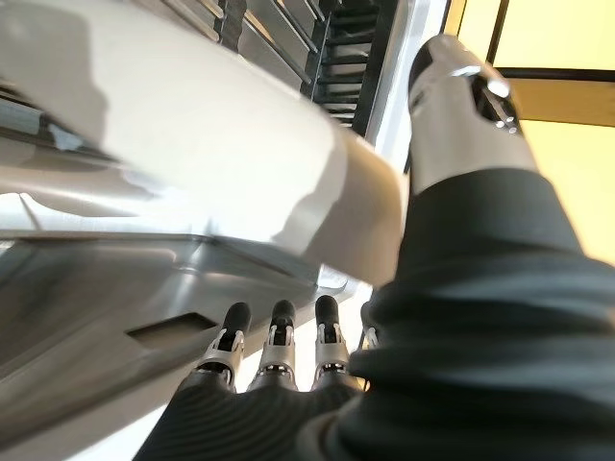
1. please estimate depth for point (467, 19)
roughly 35.1 cm
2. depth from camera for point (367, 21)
roughly 29.4 cm
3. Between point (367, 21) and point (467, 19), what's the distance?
roughly 15.0 cm
